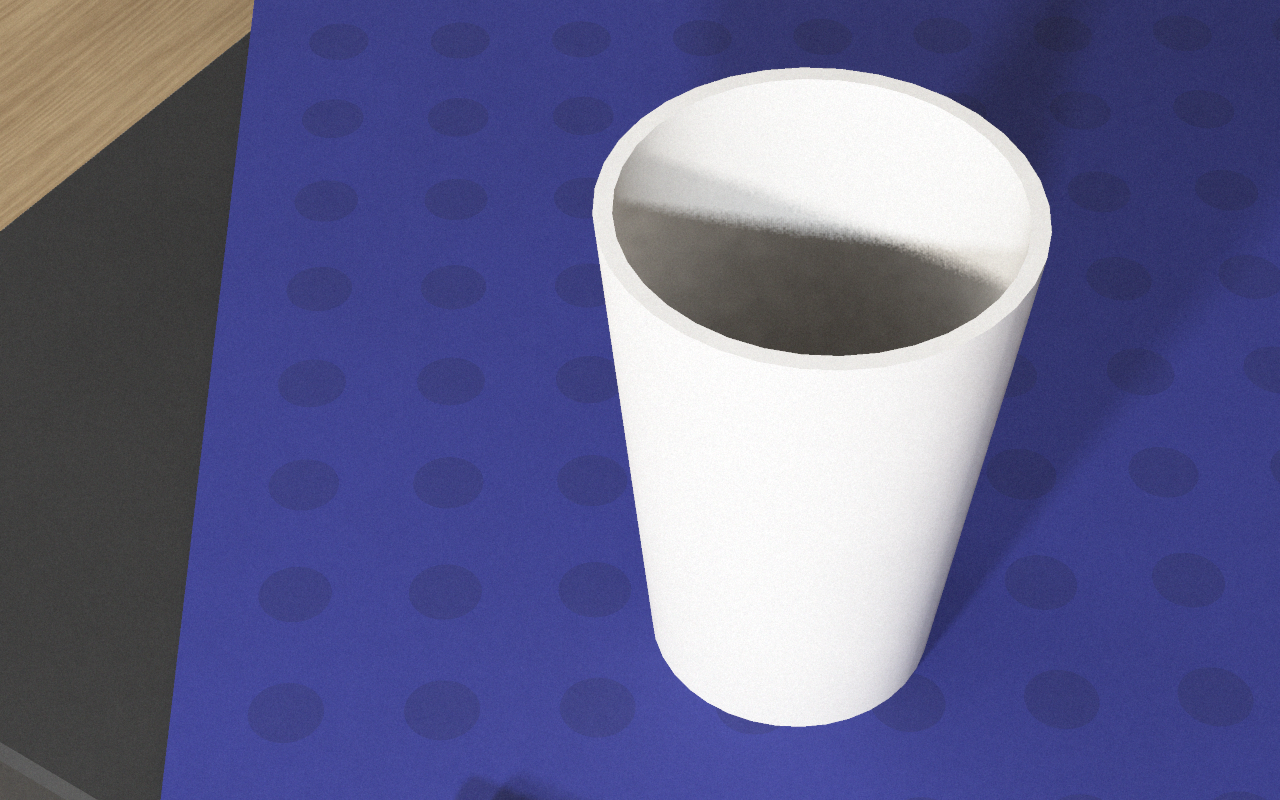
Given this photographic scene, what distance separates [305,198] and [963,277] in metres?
0.171

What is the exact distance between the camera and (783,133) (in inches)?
17.25

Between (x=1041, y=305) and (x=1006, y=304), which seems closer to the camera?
(x=1006, y=304)

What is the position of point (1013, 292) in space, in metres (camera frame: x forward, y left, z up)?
(0.397, -0.055, 0.016)

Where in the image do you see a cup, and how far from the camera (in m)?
(800, 452), 0.400 m

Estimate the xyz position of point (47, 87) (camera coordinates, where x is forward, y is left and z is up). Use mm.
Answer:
(1692, 373, 197)

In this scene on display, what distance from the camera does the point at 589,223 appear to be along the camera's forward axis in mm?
552

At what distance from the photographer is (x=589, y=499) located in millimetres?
497

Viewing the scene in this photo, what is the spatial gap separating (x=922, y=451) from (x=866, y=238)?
0.055 metres

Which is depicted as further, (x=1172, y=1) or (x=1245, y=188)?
(x=1172, y=1)

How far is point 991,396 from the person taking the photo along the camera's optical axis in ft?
1.348

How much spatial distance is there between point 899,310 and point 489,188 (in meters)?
0.132

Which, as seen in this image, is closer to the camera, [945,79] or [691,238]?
[691,238]

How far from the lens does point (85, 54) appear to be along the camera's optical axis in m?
1.716

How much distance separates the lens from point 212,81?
0.585 m

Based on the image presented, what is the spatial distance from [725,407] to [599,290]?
5.65 inches

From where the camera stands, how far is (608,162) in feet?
1.368

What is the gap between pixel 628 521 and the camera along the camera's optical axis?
0.493 m
